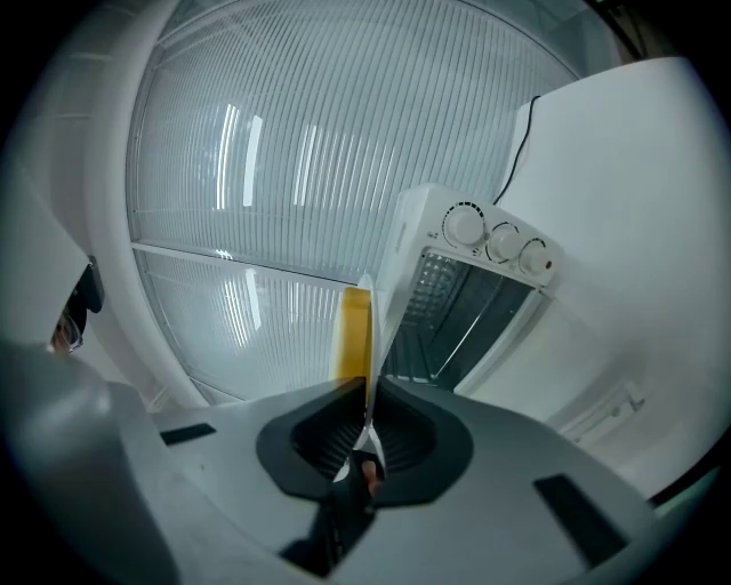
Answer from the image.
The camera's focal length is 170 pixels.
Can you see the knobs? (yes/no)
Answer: Yes.
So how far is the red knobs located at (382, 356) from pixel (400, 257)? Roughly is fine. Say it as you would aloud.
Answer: Can't see any red knobs.
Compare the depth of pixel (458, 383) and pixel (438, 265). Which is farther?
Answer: Pixel (438, 265).
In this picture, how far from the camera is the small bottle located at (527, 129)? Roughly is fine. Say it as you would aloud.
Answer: Small bottle not found.
